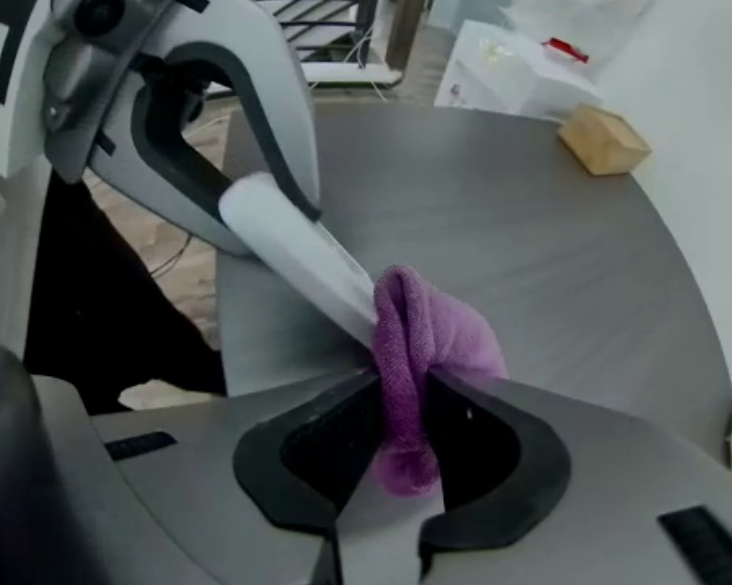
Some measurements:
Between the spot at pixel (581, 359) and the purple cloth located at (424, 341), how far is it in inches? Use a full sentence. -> The vector from the purple cloth located at (424, 341) to the spot at pixel (581, 359) has a length of 8.0 in.
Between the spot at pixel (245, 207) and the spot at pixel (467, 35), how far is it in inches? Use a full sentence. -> The vector from the spot at pixel (467, 35) to the spot at pixel (245, 207) has a length of 26.9 in.
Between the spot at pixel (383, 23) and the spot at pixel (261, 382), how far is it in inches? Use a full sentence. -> The vector from the spot at pixel (261, 382) to the spot at pixel (383, 23) has a length of 94.4 in.
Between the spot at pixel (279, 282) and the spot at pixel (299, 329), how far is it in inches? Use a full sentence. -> The vector from the spot at pixel (299, 329) to the spot at pixel (279, 282) has a length of 1.5 in.
